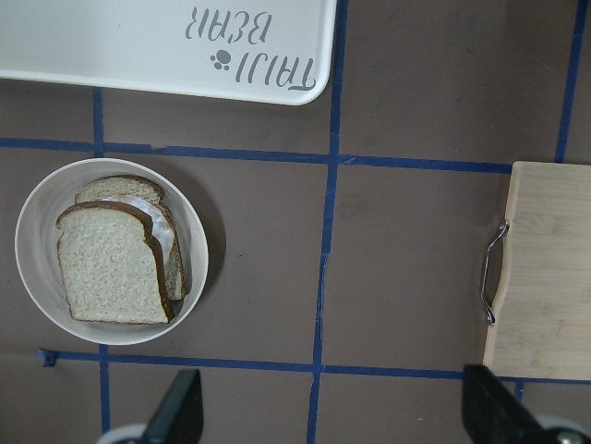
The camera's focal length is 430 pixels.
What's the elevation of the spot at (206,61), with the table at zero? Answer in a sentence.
It's 0.0 cm up.
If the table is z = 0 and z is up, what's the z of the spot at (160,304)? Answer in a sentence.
Its height is 3.8 cm.
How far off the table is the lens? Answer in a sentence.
It's 45.2 cm up.
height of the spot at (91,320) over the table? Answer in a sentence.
It's 2.9 cm up.
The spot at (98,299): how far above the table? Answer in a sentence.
It's 3.4 cm up.
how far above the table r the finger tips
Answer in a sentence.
The drop is 30.6 cm.
